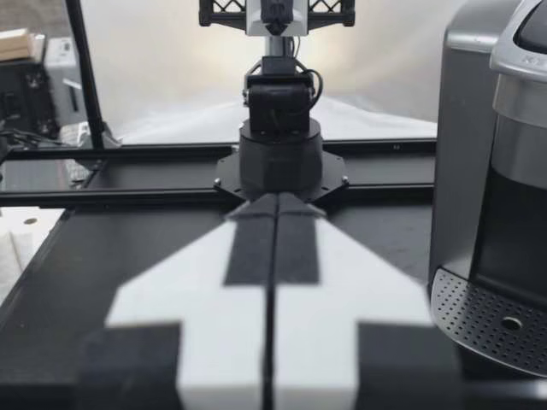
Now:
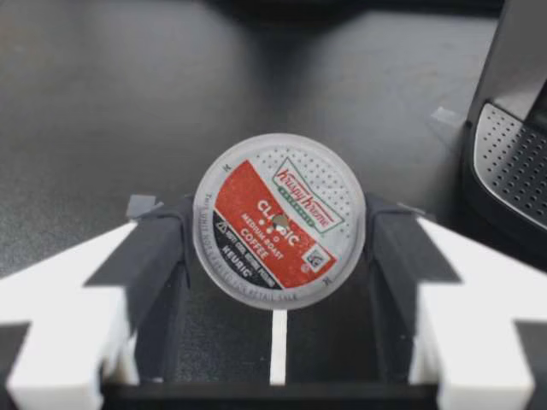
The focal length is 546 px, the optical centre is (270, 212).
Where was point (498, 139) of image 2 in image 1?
[449, 295]
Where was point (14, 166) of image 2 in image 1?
[77, 348]
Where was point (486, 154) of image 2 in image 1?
[440, 306]
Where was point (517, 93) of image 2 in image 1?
[458, 258]
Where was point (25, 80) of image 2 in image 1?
[83, 282]
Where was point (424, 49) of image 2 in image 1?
[390, 233]
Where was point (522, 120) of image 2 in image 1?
[467, 279]
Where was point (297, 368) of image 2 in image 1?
out of view
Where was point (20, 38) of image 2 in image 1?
[78, 251]
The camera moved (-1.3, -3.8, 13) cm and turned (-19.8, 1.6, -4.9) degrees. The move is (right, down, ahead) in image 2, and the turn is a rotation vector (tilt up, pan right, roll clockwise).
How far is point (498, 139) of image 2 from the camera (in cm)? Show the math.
Same point in image 1: (449, 295)
Lens distortion: small
Corrected for the turn = (449, 295) rotated by (19.8, -1.6, 4.9) degrees = (433, 119)
Shift in x = 433 - 498 = -65 px
Pixels from centre = 433 - 270 = 163 px
Depth = (focal length * move right - pixels from centre * move ahead) / shift = (546 * (-1.3) - 163 * 13) / (-65) = (-709.8 - 2119) / (-65) = -2828.8 / (-65) = 43.5 cm
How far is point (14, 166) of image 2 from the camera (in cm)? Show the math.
Same point in image 1: (77, 348)
Lens distortion: small
Corrected for the turn = (77, 348) rotated by (19.8, -1.6, 4.9) degrees = (61, 140)
Shift in x = 61 - 14 = 47 px
Pixels from centre = 61 - 270 = -209 px
Depth = (focal length * move right - pixels from centre * move ahead) / shift = (546 * (-1.3) - (-209) * 13) / 47 = (-709.8 - (-2717)) / 47 = 2007.2 / 47 = 42.7 cm
